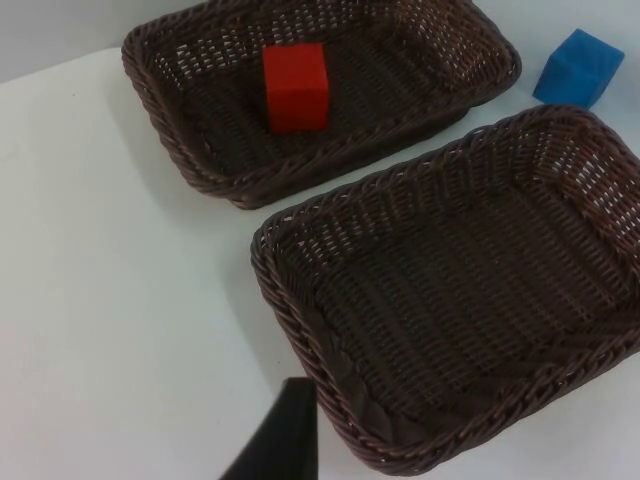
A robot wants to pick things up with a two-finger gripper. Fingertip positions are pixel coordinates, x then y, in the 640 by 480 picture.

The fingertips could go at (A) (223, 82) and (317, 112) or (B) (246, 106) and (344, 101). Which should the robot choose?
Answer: B

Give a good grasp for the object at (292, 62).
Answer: [[252, 97], [336, 91]]

